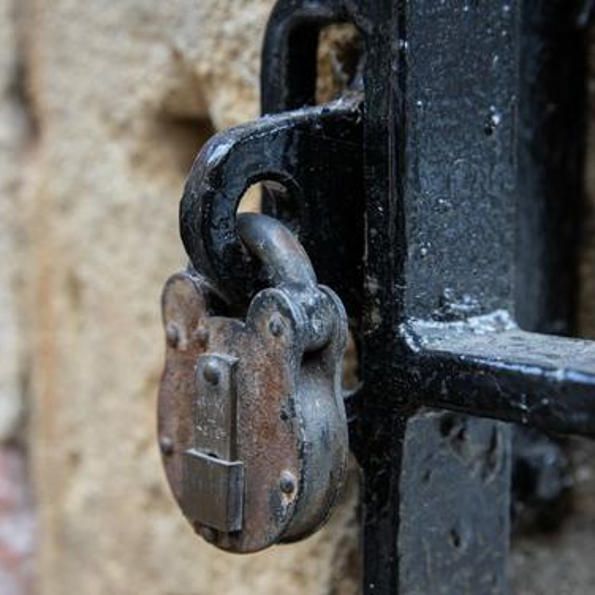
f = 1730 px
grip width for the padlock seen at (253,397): 2 in
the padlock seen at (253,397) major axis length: 4 in
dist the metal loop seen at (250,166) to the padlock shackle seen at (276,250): 1 in
